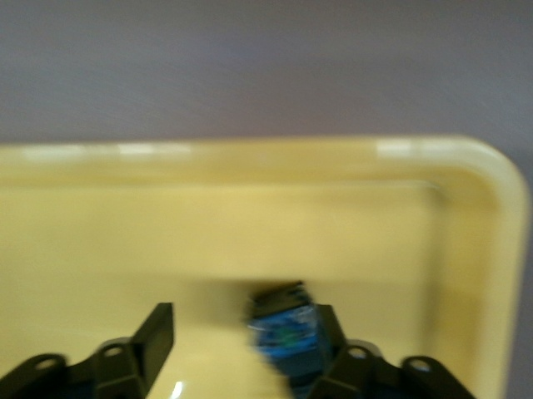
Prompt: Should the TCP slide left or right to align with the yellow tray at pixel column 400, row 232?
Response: right

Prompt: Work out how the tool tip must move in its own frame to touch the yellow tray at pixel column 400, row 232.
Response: 8.6 cm right, 3.9 cm up and 2.3 cm forward

